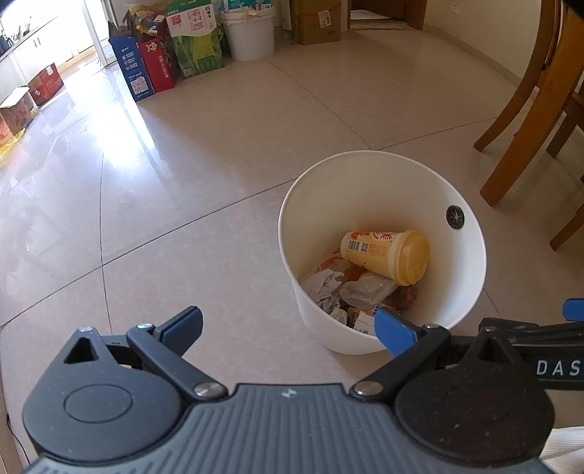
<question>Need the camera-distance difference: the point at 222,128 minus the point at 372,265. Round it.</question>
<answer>38 cm</answer>
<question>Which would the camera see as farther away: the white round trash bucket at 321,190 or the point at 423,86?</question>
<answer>the point at 423,86</answer>
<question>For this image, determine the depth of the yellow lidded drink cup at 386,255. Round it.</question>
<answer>37 cm</answer>
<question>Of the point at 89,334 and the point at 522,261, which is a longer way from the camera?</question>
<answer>the point at 522,261</answer>
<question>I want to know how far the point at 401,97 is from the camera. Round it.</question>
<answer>85 cm</answer>
